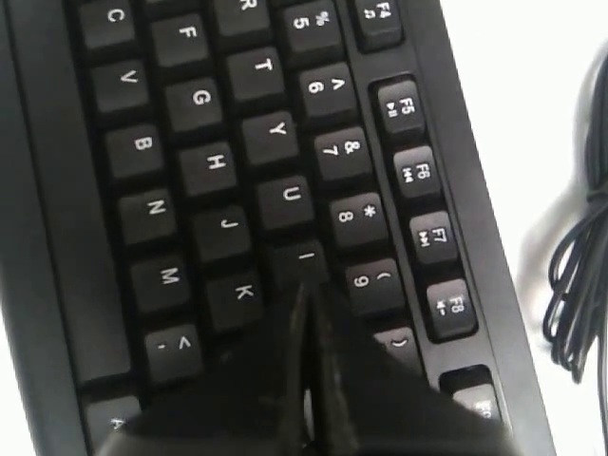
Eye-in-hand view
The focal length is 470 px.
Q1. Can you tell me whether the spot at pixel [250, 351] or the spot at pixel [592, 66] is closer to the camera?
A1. the spot at pixel [250, 351]

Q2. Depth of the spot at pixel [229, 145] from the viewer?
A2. 13.3 cm

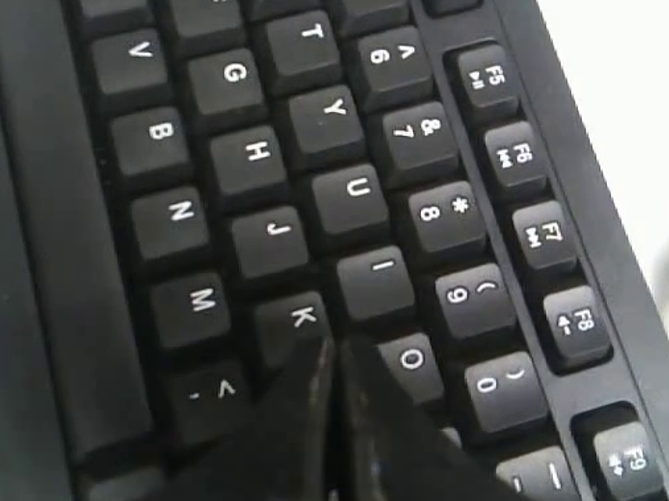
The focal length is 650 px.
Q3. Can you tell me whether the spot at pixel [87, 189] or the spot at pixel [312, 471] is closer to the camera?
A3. the spot at pixel [312, 471]

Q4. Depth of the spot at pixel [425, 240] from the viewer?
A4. 13.8 cm

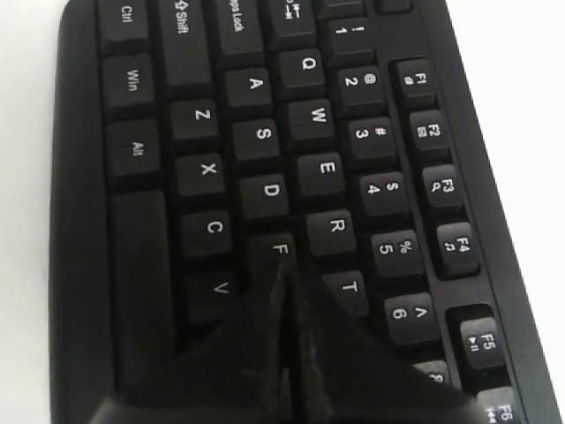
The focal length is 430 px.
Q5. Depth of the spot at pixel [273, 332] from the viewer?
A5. 7.9 cm

